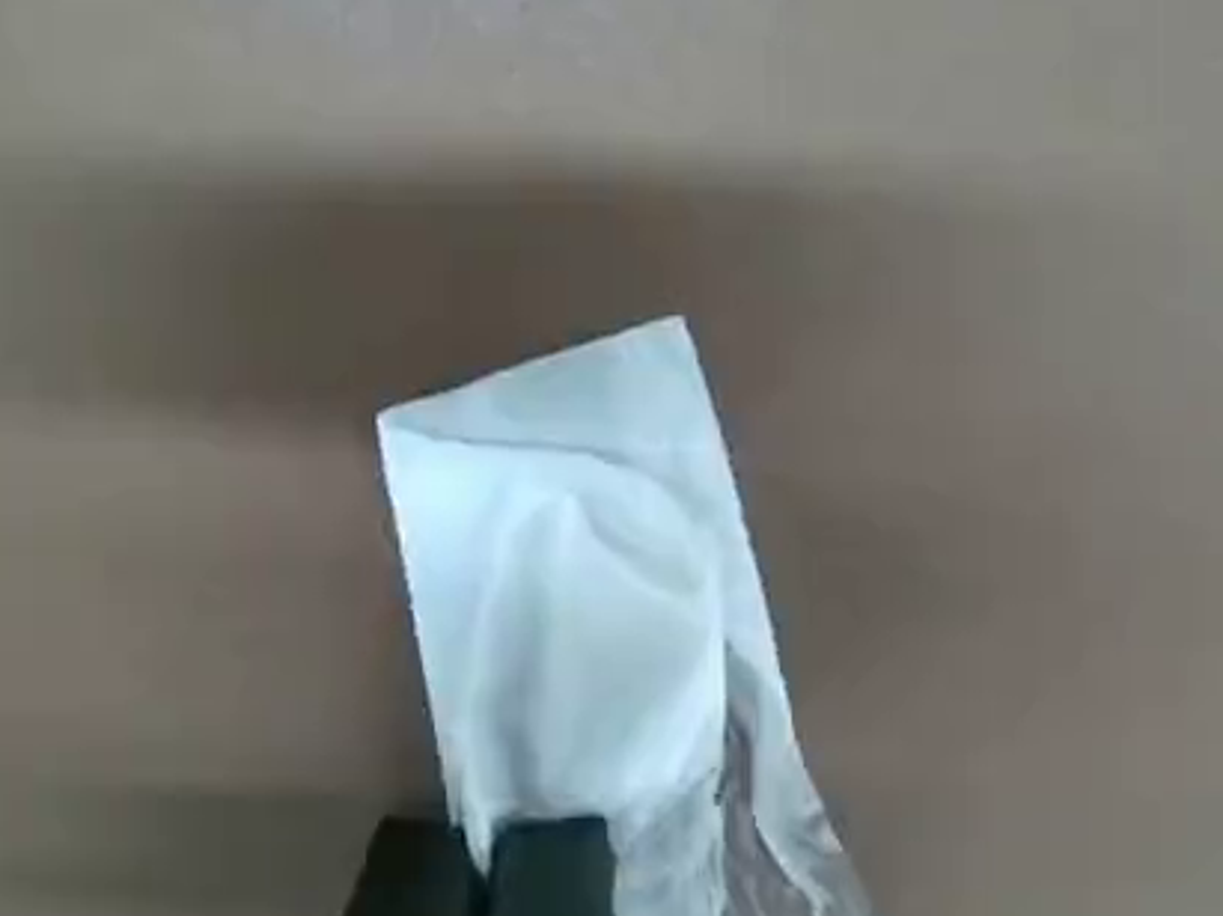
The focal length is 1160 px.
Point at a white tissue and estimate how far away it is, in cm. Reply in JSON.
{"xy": [566, 507], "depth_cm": 15.5}
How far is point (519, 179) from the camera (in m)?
0.14
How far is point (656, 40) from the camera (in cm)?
13.5
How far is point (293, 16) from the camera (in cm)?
13.4
